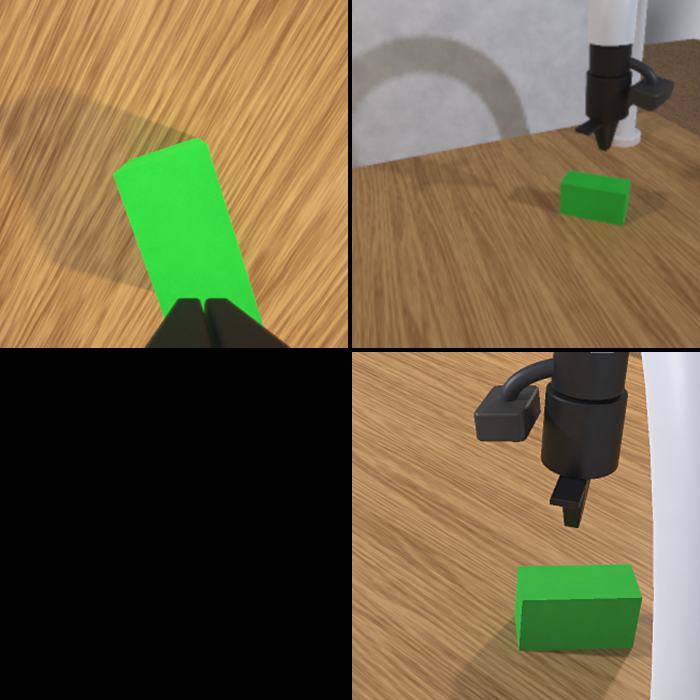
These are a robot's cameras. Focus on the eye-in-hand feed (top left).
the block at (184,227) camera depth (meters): 0.154
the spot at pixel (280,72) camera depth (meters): 0.202
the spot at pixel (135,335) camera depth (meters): 0.232
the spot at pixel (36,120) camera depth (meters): 0.206
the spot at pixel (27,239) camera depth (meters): 0.220
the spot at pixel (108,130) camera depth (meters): 0.208
